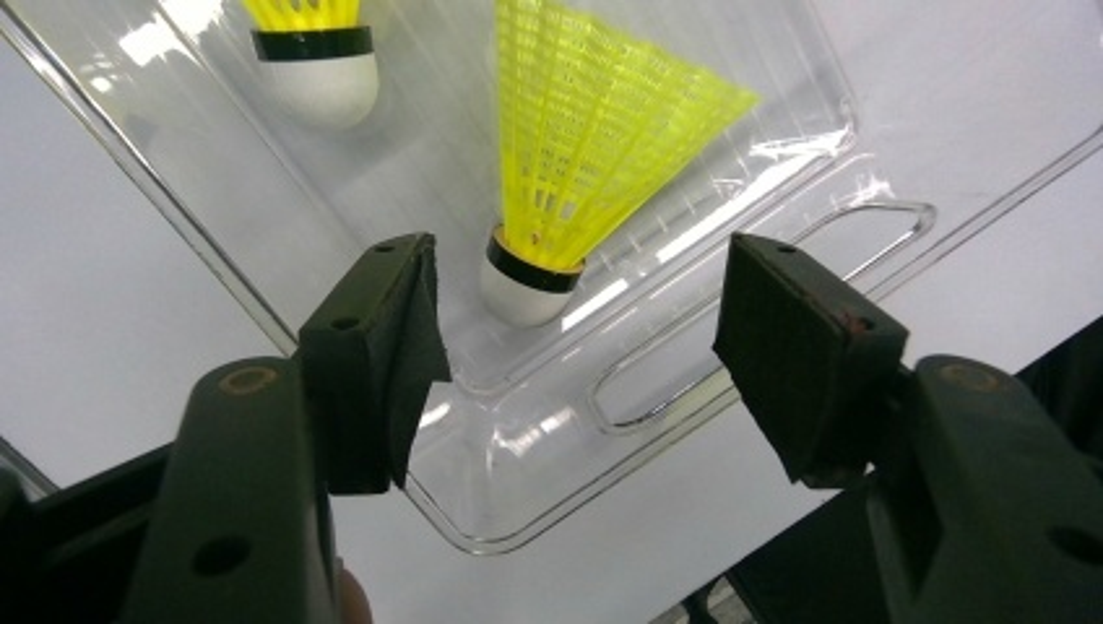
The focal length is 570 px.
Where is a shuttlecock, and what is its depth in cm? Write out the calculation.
Location: (310, 40)
Opposite edges: (265, 69), (373, 50)
Size in the image = √((373 − 265)² + (69 − 50)²) = 110 px
Real size ≈ 2.4 cm
Depth = focal length × real size ÷ size in the image = 570 × 2.4 ÷ 110 = 12.4 cm
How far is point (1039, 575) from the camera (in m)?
0.050
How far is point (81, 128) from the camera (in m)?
0.146
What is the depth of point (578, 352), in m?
0.181
